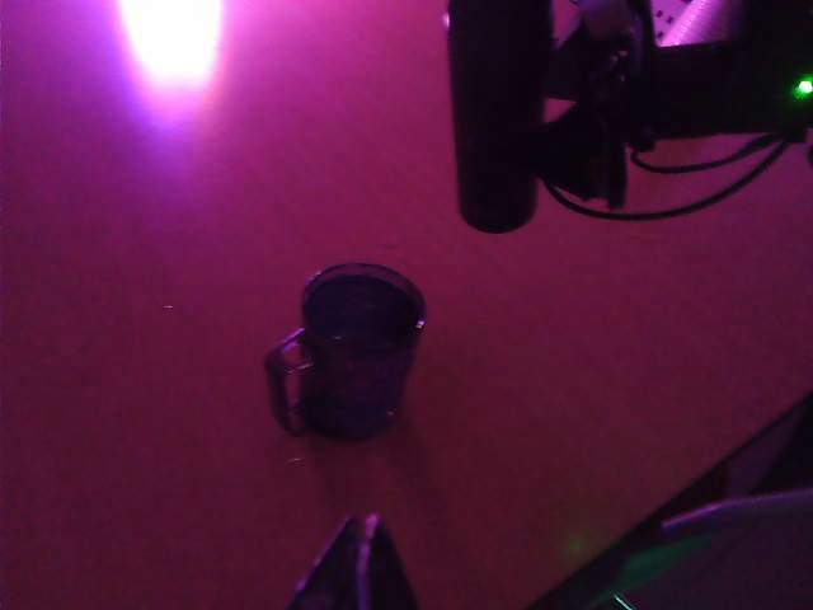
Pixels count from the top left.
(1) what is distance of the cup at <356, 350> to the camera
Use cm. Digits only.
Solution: 33.7
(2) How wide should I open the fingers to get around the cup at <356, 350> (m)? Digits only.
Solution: 0.076
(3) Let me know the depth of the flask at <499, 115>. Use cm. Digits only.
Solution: 37.2
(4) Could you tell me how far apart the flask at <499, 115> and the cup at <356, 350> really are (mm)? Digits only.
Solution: 177
